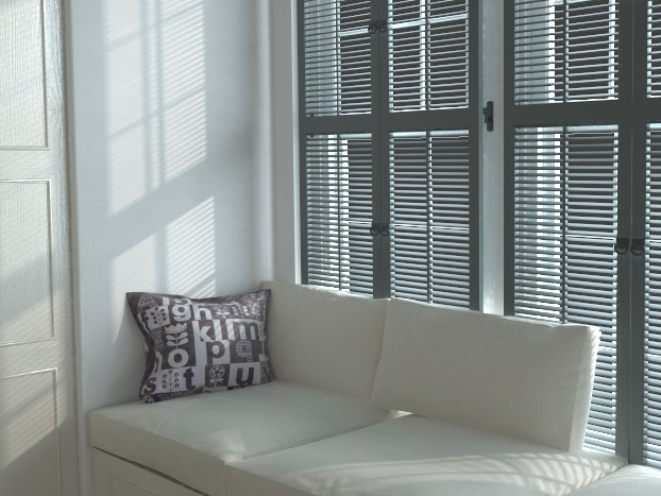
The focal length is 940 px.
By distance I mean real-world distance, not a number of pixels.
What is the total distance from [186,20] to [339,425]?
150 cm

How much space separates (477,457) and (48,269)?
4.99ft

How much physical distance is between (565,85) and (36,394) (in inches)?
75.0

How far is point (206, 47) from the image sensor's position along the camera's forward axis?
3.38 metres

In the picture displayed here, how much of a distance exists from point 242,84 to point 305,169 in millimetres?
395

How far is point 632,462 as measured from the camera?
248 centimetres

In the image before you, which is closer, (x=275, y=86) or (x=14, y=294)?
(x=14, y=294)

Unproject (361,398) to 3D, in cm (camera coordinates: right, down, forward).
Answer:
(10, 49, 307)

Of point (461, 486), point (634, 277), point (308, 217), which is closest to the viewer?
point (461, 486)

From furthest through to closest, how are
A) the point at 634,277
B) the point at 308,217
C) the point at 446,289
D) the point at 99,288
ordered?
the point at 308,217 > the point at 99,288 > the point at 446,289 > the point at 634,277

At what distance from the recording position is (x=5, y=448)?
120 inches

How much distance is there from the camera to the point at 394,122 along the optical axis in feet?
10.1

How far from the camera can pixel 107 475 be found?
312 centimetres

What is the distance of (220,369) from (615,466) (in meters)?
1.38

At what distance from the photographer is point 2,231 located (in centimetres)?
300

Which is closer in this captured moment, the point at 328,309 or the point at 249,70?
the point at 328,309

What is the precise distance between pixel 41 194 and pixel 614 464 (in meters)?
1.92

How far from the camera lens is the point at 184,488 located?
9.10 ft

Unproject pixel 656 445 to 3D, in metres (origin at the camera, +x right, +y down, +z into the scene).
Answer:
(0.85, 0.52, 2.42)

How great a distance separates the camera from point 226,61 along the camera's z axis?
3439 millimetres

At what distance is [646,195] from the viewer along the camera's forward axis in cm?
239

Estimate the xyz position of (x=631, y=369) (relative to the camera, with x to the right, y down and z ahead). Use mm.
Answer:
(800, 323, 2457)

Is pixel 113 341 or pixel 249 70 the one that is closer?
pixel 113 341
